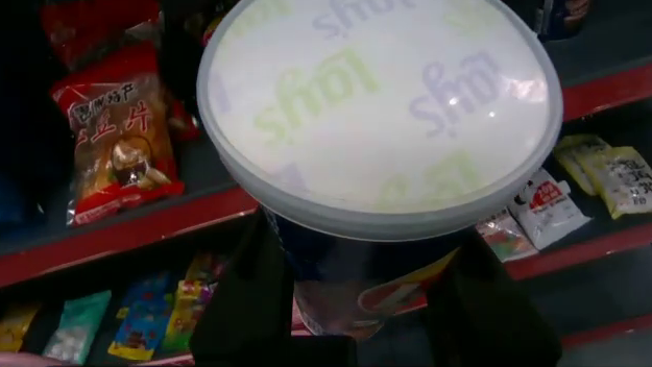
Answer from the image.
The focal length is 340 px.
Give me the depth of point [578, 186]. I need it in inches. 31.0 in
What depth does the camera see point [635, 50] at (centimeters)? 43.2 cm
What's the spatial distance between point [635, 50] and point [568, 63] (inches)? 2.9 in
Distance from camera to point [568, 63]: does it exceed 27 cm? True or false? true
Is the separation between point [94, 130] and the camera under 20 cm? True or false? false
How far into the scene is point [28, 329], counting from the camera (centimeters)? 90.1 cm
